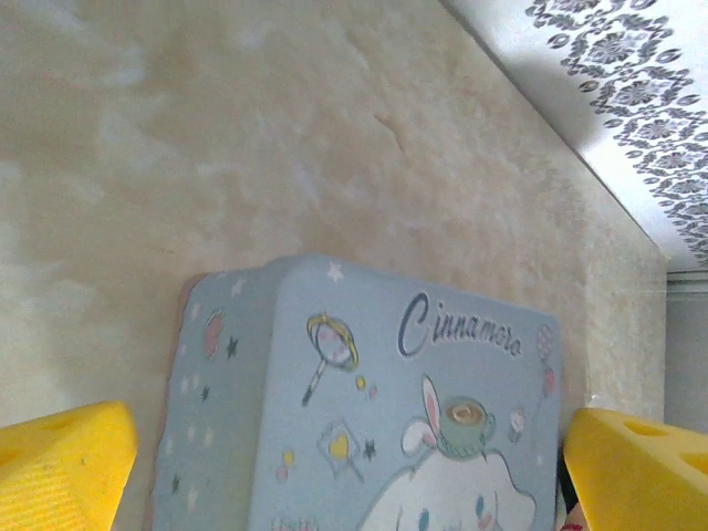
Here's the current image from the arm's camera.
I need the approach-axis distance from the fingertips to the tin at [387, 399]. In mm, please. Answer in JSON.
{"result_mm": 40}
